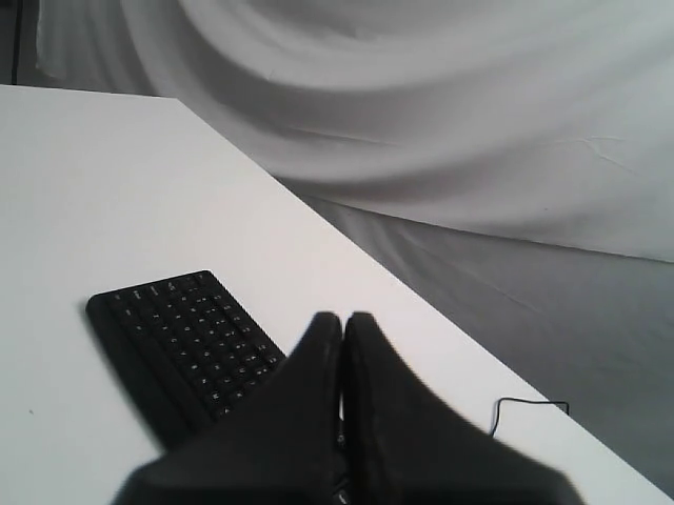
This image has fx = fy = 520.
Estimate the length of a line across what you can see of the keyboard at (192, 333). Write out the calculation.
Real span ≈ 14.9 cm
Edge pixels: (121, 380), (239, 304)
Span in pixels = √((239 − 121)² + (380 − 304)²) = 140 px
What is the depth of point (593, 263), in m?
1.116
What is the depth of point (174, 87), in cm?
185.8
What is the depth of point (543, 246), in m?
1.172
